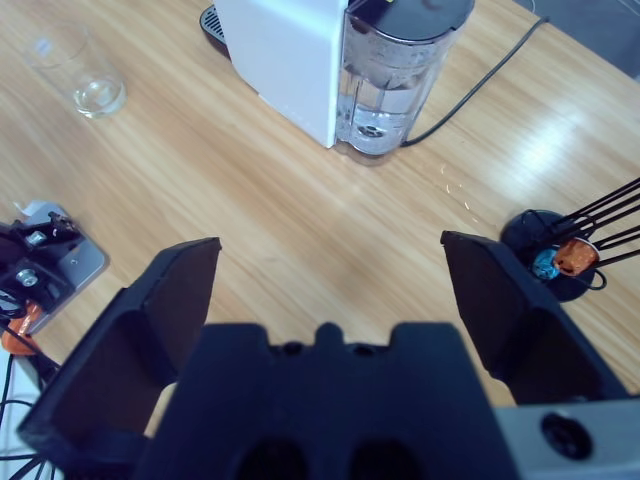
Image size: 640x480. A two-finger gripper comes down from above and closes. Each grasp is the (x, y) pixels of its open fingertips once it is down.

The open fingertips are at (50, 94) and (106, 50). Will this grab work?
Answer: Yes

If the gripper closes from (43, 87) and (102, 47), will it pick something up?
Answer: Yes

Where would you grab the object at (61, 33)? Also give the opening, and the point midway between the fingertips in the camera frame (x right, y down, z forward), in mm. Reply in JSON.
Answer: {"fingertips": [[42, 86], [101, 45]], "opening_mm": 90, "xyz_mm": [-326, -240, 365]}

